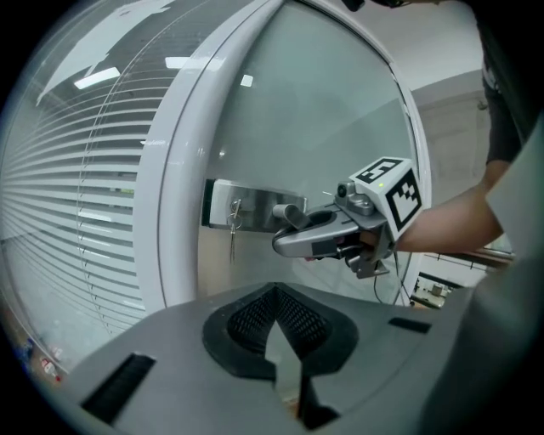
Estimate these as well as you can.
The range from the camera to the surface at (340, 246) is 5.3 in.
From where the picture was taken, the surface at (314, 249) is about 5.4 in away.
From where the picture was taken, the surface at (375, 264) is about 5.6 in away.
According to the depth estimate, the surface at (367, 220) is 4.6 in from the camera.
